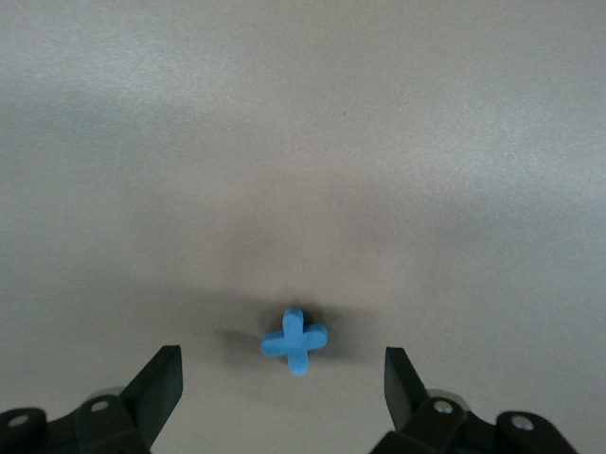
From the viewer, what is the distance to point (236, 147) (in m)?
0.152

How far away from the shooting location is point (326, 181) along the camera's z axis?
15.4 cm

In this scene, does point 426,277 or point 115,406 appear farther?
point 426,277

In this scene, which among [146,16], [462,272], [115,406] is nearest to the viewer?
[115,406]

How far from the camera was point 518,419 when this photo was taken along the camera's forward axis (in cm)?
9.8

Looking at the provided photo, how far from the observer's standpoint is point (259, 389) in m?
0.176

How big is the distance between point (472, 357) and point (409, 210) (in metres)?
0.077

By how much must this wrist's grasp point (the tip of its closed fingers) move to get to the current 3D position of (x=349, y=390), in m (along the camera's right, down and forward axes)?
(0.031, 0.014, 0.011)

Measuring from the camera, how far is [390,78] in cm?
14.5

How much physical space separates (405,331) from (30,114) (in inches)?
7.33

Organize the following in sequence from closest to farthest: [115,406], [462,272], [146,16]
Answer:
[115,406], [146,16], [462,272]

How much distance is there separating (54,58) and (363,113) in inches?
4.95

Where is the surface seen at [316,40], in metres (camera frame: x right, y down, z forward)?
(0.004, -0.075, 0.143)

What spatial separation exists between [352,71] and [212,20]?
0.058m

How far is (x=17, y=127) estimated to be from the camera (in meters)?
0.151

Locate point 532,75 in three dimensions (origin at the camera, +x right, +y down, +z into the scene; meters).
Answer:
(0.090, -0.062, 0.144)

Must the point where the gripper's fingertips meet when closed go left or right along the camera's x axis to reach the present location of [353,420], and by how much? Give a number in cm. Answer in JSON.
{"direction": "right", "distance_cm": 3.4}

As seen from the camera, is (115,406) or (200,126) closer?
(115,406)

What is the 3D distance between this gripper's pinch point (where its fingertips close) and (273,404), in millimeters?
26

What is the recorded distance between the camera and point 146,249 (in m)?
0.162

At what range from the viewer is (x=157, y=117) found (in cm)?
15.0

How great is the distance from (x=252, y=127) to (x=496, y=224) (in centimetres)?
11.1

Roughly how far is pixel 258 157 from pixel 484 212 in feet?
0.323

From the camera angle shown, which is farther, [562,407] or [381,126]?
[562,407]

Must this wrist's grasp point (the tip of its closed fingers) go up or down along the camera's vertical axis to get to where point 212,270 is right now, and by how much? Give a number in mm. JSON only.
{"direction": "up", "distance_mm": 44}

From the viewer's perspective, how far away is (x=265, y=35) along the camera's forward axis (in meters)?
0.142

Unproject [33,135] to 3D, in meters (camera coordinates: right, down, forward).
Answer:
(-0.114, -0.040, 0.152)
